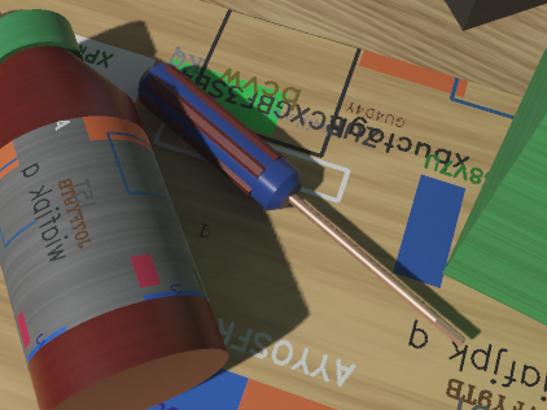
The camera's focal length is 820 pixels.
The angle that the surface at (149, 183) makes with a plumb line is 35°.
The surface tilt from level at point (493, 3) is 90°.
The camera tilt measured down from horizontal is 66°.
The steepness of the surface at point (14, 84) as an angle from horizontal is 31°.
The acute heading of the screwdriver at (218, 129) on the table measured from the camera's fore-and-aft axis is 51°.
